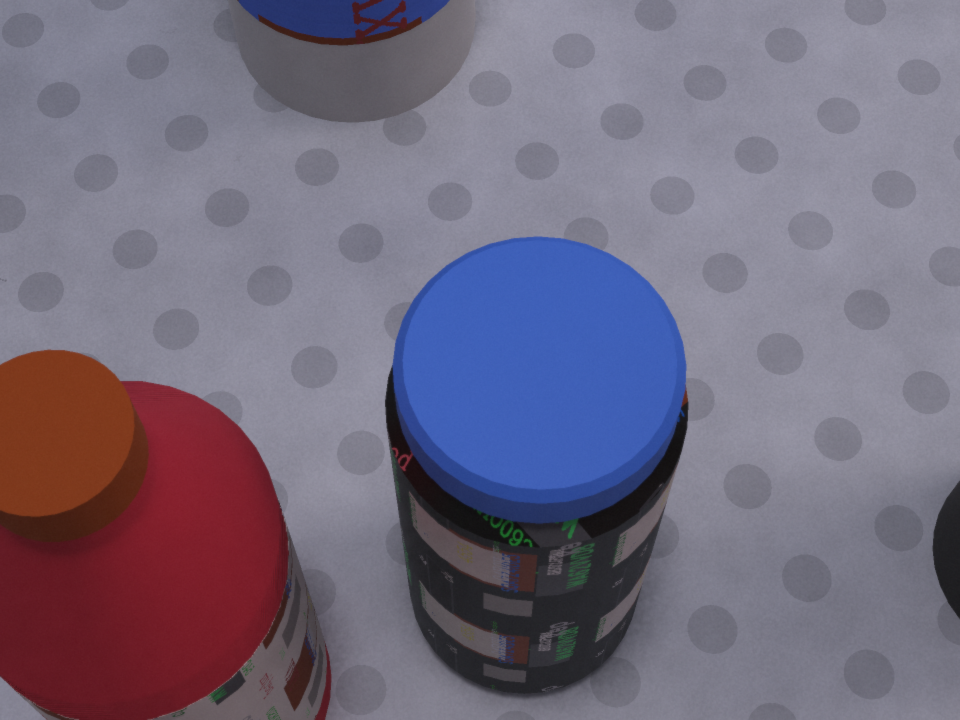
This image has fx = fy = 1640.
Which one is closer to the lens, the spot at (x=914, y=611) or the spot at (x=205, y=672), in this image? the spot at (x=205, y=672)
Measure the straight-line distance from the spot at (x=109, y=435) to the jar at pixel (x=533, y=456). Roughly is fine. approximately 8cm
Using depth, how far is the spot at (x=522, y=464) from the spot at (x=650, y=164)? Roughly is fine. approximately 22cm
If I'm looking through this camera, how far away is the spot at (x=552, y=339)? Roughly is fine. approximately 31cm
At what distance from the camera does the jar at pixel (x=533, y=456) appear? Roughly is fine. approximately 30cm
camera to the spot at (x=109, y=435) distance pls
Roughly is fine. approximately 27cm
